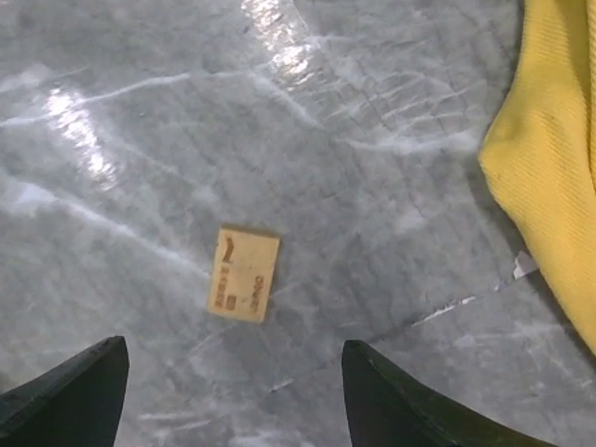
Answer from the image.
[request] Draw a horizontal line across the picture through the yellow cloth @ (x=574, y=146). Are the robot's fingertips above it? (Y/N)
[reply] N.
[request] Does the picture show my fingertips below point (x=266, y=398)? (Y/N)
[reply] N.
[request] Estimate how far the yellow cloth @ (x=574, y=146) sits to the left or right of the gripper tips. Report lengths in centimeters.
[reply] I'd say 10.5 centimeters right.
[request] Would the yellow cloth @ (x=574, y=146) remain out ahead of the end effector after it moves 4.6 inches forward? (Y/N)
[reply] N
